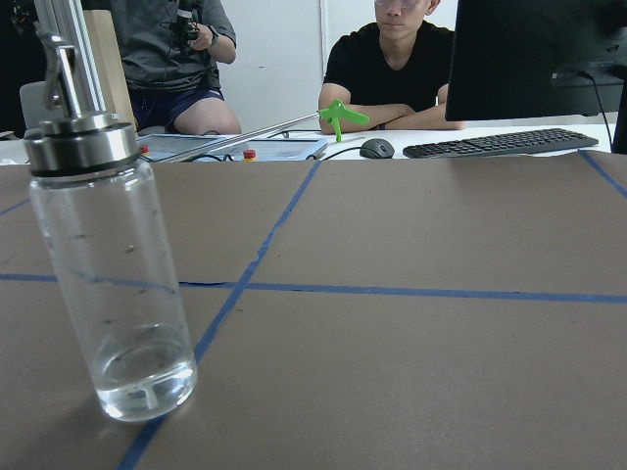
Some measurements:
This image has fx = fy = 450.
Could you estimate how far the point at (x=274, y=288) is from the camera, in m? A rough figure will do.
Somewhere near 0.39 metres.
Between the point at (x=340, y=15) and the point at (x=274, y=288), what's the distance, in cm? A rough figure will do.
~234 centimetres
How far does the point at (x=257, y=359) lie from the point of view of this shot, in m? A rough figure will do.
0.31 metres or so.
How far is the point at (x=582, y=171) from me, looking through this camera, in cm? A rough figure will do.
The depth is 62 centimetres.
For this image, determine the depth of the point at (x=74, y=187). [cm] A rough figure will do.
Close to 21 centimetres.
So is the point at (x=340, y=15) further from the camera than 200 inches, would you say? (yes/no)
No.
